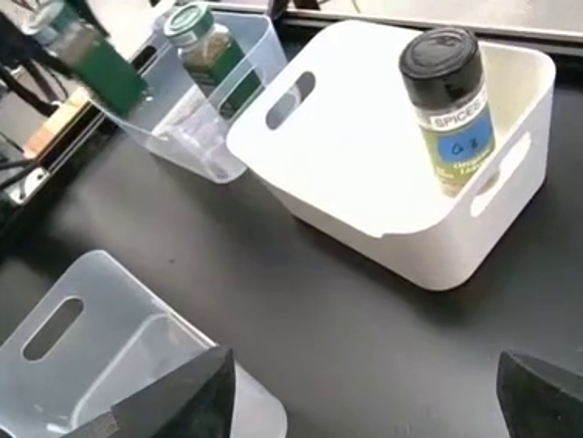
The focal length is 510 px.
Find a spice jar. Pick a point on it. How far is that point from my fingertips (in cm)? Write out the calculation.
Where the fingertips would meet: pixel (369, 369), depth ≈ 10.9 cm
Spice jar: pixel (441, 64), depth ≈ 27.3 cm
Forward = object depth - fingertip depth = 27.3 - 10.9 = 16.4 cm
Right of the fingertips ≈ 5.5 cm
Down from the fingertips ≈ -13.7 cm
Total distance = √(forward² + right² + down²) = √(16.4² + 5.5² + (-13.7)²) = 22.1 cm
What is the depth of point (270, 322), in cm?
38.3
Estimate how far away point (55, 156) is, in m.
0.663
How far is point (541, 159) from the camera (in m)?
0.321
